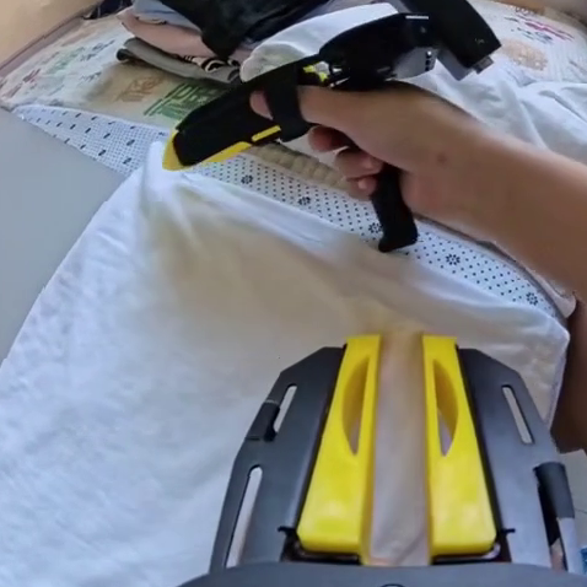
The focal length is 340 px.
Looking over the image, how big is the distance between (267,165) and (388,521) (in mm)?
327

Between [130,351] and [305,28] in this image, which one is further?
[305,28]

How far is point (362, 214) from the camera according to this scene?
0.948ft

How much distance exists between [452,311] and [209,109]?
20.4 cm

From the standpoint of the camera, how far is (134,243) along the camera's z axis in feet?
0.920

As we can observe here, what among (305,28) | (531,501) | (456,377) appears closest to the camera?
(531,501)

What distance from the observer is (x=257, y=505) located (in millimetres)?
67

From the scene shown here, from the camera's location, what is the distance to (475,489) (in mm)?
57

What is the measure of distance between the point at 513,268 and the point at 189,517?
0.945 feet

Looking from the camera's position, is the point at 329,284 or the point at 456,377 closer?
the point at 456,377

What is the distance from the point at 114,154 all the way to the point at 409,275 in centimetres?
40.0

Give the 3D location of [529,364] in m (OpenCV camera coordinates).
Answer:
(0.156, 0.046, 0.189)

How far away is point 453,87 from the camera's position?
10.73 inches

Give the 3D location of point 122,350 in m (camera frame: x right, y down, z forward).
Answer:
(-0.122, 0.036, 0.232)

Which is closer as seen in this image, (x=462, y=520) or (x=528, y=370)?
(x=462, y=520)

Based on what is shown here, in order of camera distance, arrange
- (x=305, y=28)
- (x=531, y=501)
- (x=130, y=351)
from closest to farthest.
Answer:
(x=531, y=501) < (x=130, y=351) < (x=305, y=28)

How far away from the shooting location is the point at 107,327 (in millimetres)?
246

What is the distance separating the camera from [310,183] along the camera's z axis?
322 millimetres

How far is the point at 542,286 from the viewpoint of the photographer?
227mm

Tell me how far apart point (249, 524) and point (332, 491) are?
0.063 feet

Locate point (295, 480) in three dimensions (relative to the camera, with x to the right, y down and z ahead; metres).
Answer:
(-0.002, 0.041, 0.070)

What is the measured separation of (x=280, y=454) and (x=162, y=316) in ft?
0.604

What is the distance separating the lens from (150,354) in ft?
0.738
